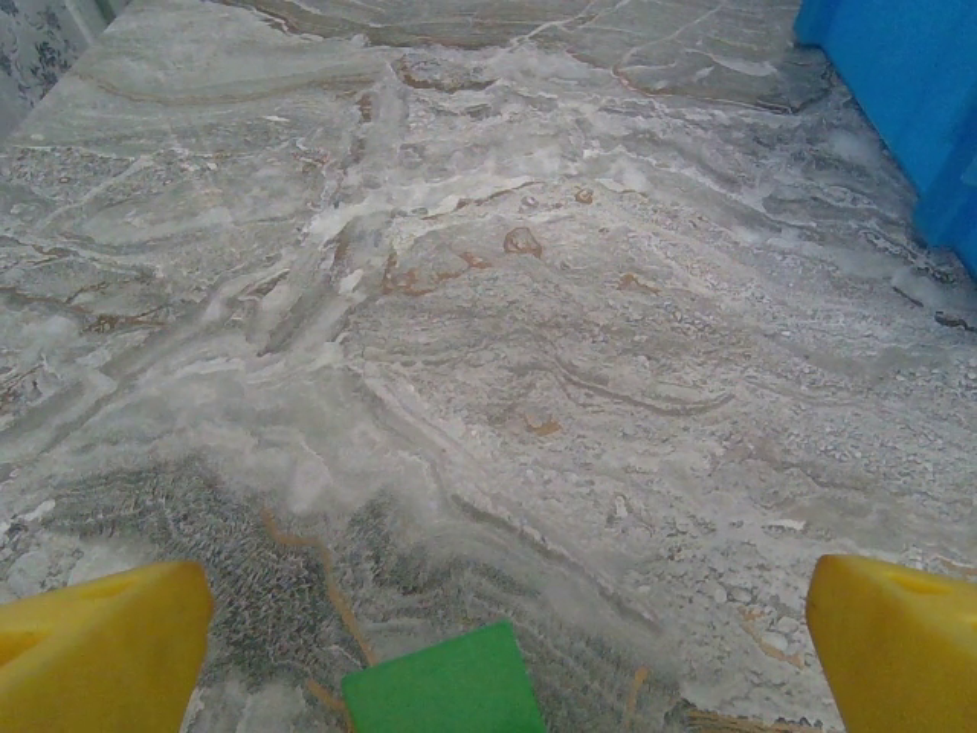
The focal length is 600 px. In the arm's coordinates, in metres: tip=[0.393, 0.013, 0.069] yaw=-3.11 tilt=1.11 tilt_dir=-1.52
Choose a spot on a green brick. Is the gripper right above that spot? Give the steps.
Green brick: at (444, 689)
Where the gripper would land: (507, 627)
Gap right in the image ≈ -0.010 m
Gap up in the image ≈ -0.010 m
Image right, in the arm's axes = (cos(yaw), sin(yaw)) = (cos(-3.11), sin(-3.11)) = (-1.000, -0.032)
Image up, in the arm's axes = (-sin(yaw), cos(yaw)) = (0.032, -1.000)
Move = gap right × image right + gap up × image up = -0.010 × (-1.000, -0.032) + (-0.010) × (0.032, -1.000) = (0.010, 0.010) m
Target = tip + move = (0.393, 0.013) + (0.010, 0.010) = (0.403, 0.023) m
Distance to move = √(0.010² + 0.010²) = 0.014 m
Lined up (within 0.02 m)? 0.014 < 0.02, so yes
